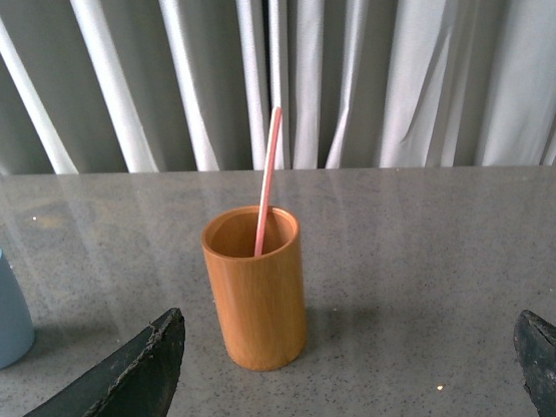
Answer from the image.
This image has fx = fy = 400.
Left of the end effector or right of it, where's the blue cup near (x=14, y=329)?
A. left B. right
A

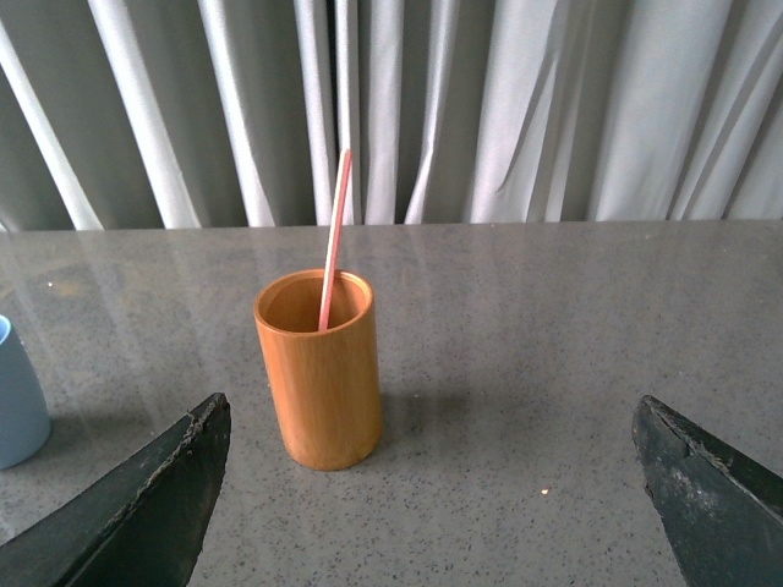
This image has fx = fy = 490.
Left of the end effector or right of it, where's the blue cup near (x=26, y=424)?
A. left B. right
A

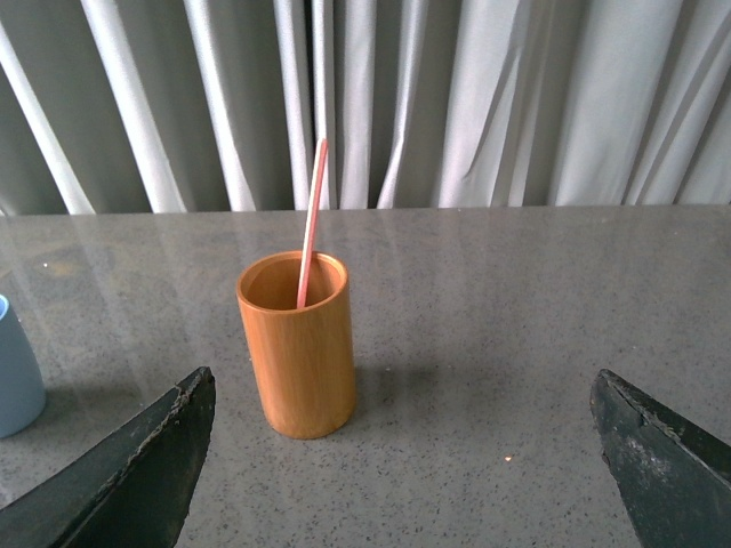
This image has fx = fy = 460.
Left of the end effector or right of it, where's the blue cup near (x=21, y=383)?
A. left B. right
A

